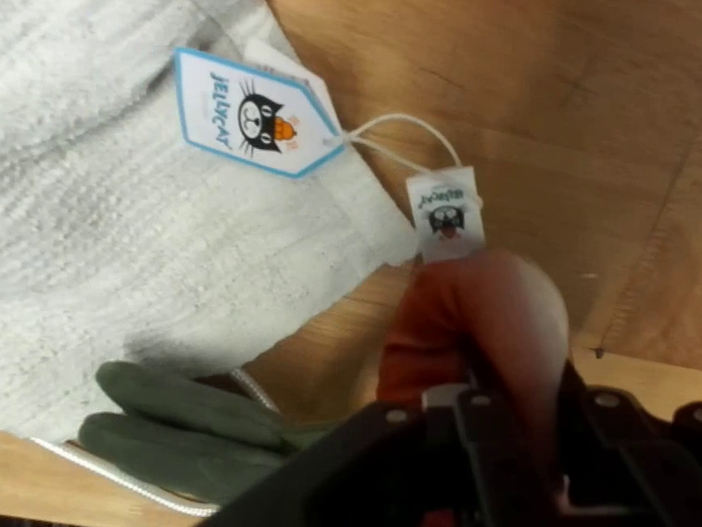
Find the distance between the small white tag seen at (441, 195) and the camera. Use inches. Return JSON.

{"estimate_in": 6.8}

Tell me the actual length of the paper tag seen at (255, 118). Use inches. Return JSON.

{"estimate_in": 2.0}

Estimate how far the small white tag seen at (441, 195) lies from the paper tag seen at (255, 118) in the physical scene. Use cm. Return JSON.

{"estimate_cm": 6.7}

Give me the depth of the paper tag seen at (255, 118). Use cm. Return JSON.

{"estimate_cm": 19.0}

